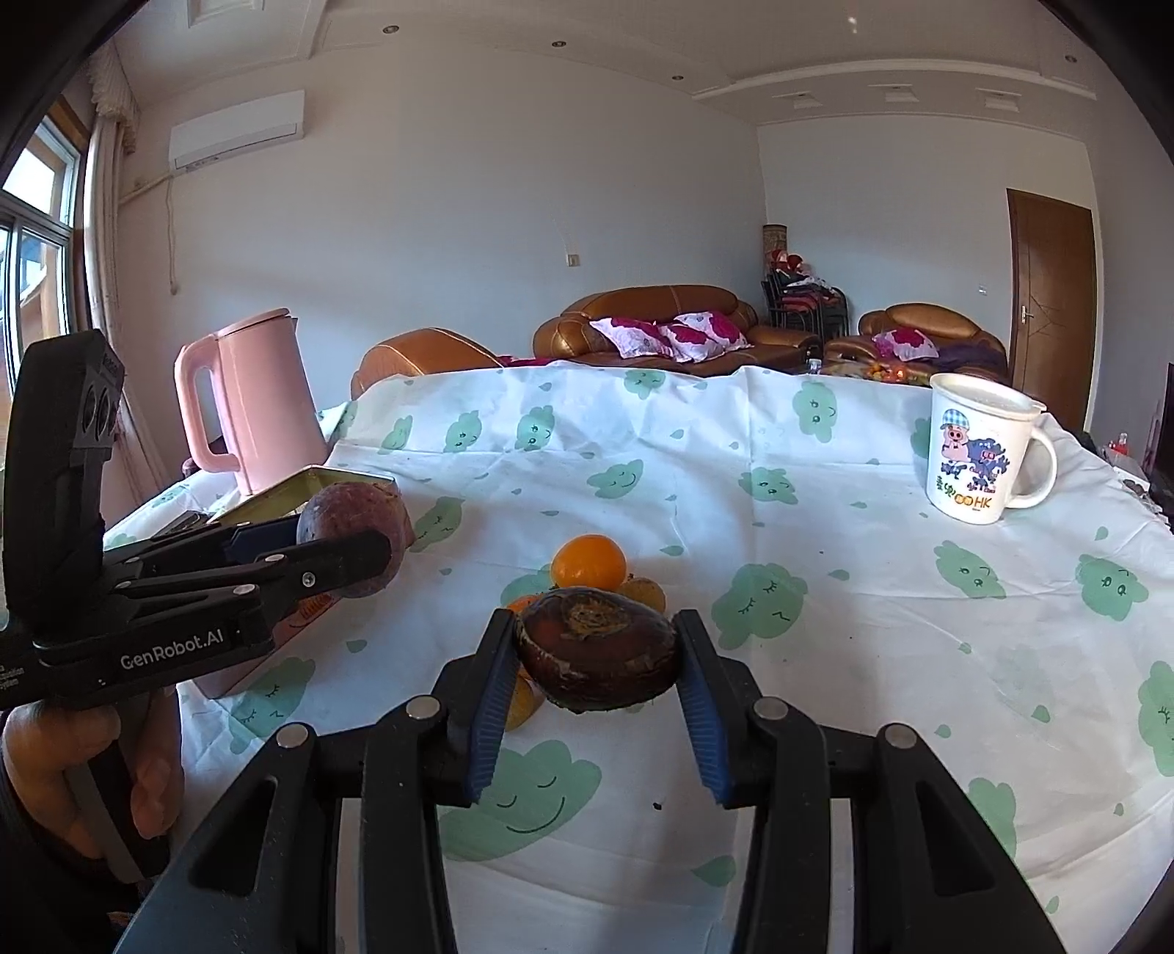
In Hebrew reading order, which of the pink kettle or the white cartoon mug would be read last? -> The pink kettle.
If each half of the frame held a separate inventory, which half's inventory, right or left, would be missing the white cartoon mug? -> Left.
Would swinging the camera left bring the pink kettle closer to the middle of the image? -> Yes.
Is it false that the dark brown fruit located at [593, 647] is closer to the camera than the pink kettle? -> No.
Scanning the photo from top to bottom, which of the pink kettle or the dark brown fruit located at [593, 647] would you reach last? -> The dark brown fruit.
